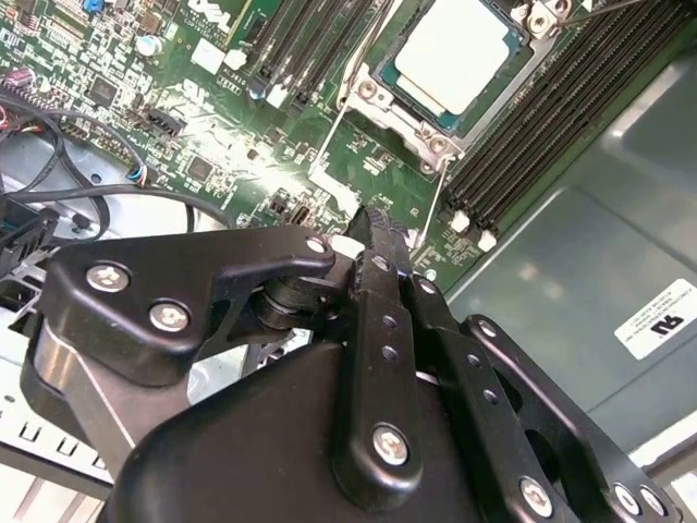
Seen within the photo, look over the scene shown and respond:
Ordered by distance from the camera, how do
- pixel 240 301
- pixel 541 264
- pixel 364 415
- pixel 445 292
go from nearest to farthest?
pixel 364 415
pixel 240 301
pixel 541 264
pixel 445 292

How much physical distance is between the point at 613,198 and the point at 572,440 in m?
0.145

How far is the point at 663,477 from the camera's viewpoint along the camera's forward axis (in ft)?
0.420

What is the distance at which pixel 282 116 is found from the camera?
0.728ft

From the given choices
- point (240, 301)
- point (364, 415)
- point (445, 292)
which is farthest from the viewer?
point (445, 292)

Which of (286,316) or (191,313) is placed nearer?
(191,313)

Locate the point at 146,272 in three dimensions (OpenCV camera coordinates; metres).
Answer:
(-0.035, 0.002, 0.074)

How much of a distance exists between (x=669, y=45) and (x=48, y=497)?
20.47 inches

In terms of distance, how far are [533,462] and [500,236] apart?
19.8cm

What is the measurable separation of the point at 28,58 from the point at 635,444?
296 millimetres

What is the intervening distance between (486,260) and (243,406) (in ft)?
0.713

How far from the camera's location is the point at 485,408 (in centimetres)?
8.0

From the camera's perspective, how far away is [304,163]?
0.234 meters

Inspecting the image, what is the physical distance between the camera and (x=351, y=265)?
0.124 m

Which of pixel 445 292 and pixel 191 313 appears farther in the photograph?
pixel 445 292

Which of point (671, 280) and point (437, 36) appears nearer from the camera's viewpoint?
point (671, 280)

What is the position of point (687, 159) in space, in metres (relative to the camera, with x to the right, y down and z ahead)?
(0.141, -0.041, 0.176)

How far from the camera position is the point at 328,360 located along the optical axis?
0.081m

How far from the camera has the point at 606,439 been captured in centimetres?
9.6

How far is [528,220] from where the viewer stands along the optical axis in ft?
0.801

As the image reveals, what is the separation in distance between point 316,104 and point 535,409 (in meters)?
0.175

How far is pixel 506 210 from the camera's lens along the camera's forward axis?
0.243m

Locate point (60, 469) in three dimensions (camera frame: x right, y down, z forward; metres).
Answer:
(-0.152, 0.112, 0.227)
